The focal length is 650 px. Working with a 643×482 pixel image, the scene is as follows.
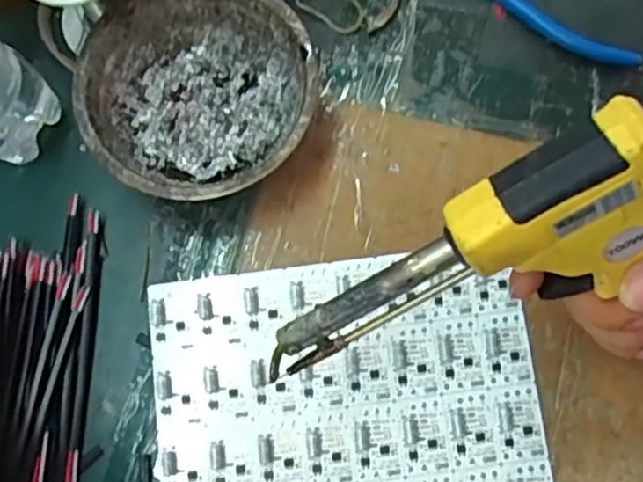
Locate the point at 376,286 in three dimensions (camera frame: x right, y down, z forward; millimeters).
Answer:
(23, 19, 259)

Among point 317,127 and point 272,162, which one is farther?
point 317,127

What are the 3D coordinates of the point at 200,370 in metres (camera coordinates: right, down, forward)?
(-0.065, 0.071, 0.352)

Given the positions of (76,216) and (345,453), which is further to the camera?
(76,216)

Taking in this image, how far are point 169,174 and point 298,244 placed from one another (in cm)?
8.3

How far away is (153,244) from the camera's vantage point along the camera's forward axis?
379mm

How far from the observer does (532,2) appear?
38.9 centimetres

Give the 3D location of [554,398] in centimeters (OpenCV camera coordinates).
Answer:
(12.5, 8.5, 33.2)

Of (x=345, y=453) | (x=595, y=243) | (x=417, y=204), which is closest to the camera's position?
(x=595, y=243)

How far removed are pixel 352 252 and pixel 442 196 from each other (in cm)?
6.1

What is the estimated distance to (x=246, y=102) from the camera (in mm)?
394

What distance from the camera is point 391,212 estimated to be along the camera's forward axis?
37.0 cm

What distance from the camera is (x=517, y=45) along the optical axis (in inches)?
15.46

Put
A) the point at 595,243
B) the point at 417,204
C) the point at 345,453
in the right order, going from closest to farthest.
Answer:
the point at 595,243 → the point at 345,453 → the point at 417,204

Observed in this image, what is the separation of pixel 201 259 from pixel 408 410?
0.474 feet

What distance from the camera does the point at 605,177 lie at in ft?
0.731

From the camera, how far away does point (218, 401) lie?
34.7 centimetres

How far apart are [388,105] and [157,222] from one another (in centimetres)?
15.2

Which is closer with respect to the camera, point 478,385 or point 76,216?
point 478,385

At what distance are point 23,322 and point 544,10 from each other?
0.347 m

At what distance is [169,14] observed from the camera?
1.278 feet

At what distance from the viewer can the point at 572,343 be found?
0.340 m

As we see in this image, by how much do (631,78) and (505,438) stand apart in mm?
223
